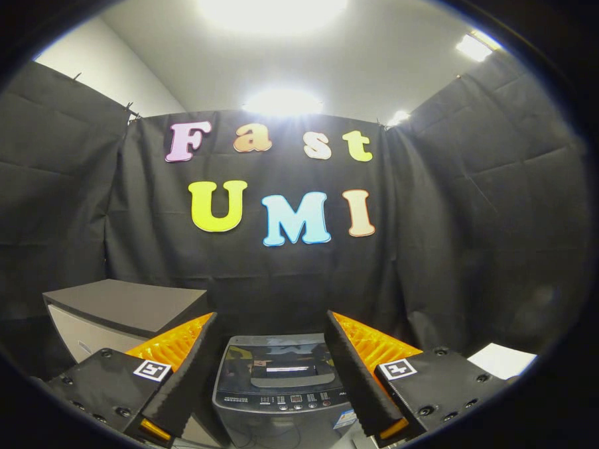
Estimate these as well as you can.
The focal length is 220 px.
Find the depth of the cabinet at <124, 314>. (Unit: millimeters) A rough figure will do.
about 283 millimeters

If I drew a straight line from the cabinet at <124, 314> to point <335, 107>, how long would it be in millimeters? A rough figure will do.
about 3155 millimeters

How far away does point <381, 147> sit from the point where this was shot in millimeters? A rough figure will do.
about 1334 millimeters

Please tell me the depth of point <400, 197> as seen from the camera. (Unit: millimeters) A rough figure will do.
about 1191 millimeters

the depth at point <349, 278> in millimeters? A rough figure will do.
about 1115 millimeters

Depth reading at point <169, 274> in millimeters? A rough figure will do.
about 950 millimeters

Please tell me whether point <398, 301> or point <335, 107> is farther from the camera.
point <335, 107>

